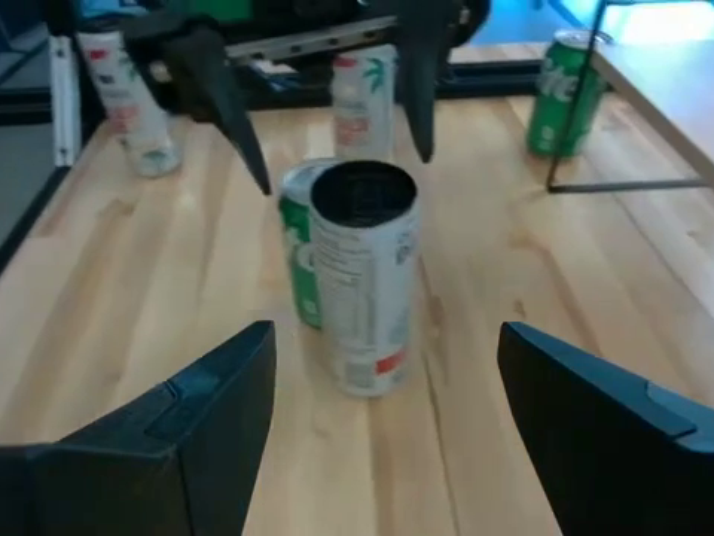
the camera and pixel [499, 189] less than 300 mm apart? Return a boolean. false
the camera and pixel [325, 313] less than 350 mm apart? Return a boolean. true
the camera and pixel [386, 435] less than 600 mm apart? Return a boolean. true
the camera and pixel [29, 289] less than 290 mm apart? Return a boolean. false
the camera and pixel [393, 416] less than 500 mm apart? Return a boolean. true
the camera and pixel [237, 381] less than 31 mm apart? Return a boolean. false
